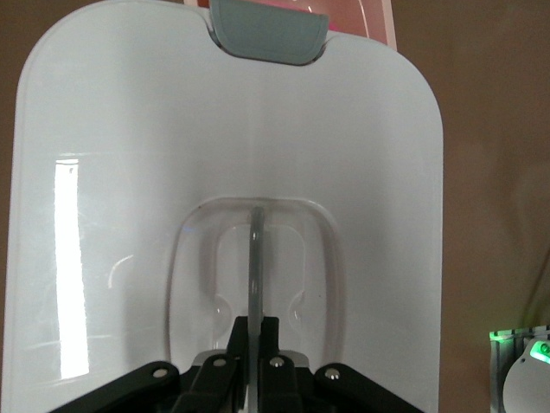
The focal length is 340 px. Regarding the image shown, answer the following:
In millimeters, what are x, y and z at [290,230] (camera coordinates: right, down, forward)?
(9, 14, 196)

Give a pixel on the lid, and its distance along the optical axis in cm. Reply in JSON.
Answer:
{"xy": [128, 172], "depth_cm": 17.7}

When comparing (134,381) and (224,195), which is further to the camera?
(224,195)

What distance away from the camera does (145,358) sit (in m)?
0.173

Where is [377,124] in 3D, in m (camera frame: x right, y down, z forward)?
(0.061, -0.048, 0.198)

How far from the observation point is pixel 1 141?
1.354 feet

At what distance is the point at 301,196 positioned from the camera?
198 millimetres

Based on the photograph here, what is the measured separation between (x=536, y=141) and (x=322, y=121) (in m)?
0.615

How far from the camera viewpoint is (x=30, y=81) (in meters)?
0.158

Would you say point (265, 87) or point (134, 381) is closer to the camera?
point (134, 381)

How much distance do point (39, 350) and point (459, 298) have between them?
1.973 feet

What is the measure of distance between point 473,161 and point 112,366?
0.613 meters

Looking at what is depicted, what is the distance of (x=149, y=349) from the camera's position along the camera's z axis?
0.573ft

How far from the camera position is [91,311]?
167mm

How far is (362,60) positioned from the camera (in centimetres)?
19.4

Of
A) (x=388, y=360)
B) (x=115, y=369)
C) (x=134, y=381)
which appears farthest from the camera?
(x=388, y=360)

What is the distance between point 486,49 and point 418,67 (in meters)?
0.146

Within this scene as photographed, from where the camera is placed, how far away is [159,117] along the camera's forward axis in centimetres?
18.0
